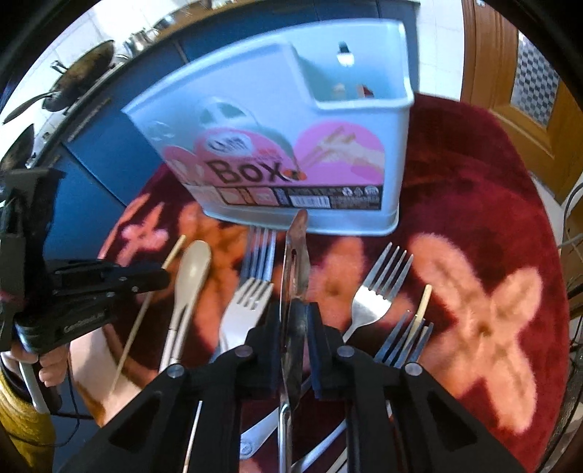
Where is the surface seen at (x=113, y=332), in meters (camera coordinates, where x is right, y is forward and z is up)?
(-0.194, 0.174, -0.086)

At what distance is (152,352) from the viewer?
153mm

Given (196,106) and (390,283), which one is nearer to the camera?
(196,106)

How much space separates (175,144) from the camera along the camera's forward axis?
12.7cm

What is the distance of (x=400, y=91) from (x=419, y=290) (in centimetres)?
12.3

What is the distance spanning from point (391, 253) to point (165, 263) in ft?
0.67

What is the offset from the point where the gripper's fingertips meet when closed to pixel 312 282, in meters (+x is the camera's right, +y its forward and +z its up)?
(0.013, 0.023, 0.016)

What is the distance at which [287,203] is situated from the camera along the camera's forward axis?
6.12 inches

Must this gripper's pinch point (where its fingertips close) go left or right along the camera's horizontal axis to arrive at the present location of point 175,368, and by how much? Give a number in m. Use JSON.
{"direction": "left", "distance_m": 0.043}

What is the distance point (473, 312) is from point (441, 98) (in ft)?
1.10

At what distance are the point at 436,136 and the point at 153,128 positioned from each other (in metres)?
0.28

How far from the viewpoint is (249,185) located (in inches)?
5.80

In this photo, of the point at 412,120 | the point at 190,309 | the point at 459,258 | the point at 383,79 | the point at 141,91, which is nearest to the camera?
the point at 383,79

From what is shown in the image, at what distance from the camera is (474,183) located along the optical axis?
157 mm

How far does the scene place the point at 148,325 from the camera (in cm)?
16.8

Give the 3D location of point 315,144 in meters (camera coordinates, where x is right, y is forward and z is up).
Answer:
(0.012, 0.104, 0.055)

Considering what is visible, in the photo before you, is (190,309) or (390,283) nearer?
(390,283)

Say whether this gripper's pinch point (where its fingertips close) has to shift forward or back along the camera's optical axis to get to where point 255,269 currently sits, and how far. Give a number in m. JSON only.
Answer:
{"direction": "forward", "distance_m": 0.034}

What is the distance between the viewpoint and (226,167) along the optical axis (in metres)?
0.13

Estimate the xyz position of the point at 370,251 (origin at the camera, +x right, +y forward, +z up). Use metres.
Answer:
(0.057, 0.156, 0.001)

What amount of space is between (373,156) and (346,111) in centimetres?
3.0

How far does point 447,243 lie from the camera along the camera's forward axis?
14.1 cm

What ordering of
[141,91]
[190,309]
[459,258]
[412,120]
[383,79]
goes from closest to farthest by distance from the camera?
[383,79] → [459,258] → [190,309] → [412,120] → [141,91]

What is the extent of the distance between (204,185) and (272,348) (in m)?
0.14

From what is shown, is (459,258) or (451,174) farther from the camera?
(451,174)

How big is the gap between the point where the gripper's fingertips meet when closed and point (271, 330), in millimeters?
38

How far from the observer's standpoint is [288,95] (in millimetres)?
80
